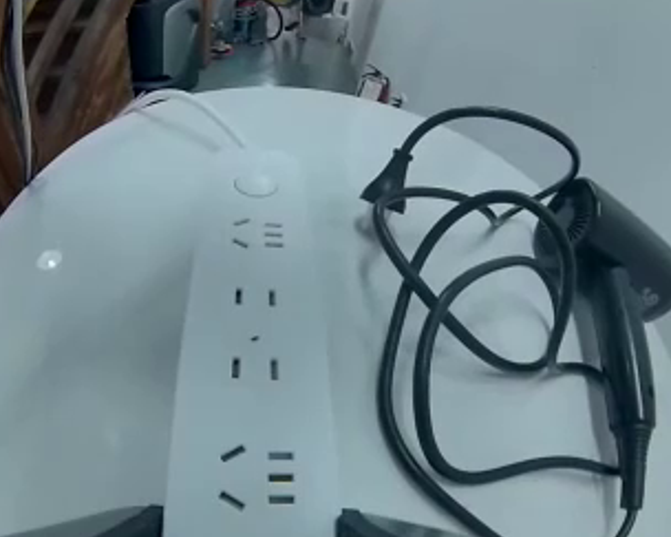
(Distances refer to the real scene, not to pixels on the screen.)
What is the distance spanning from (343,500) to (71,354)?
13.6 cm

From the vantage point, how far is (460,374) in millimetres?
166

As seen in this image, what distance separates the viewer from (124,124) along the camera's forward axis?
0.256 meters

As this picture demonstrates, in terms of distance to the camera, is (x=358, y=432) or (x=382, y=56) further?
(x=382, y=56)

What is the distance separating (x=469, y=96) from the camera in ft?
2.770

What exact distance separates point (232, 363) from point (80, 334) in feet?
0.300

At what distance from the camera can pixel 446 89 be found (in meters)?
0.956

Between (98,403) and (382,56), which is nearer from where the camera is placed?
(98,403)

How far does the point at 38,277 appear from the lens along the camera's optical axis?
0.453 ft

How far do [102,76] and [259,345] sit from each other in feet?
6.139

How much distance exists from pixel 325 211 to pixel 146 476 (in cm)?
18.6

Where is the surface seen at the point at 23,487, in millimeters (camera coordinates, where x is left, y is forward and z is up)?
(119, 73, -80)

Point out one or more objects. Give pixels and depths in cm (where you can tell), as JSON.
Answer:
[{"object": "plug", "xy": [389, 184]}, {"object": "white power strip", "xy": [248, 343], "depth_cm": 10.0}]

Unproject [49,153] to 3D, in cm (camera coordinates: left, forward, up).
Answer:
(102.3, 97.9, 50.2)

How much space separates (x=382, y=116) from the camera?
366 mm

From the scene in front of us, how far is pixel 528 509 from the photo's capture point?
0.126 m

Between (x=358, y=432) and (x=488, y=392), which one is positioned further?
(x=488, y=392)

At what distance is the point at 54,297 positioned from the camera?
0.437 ft
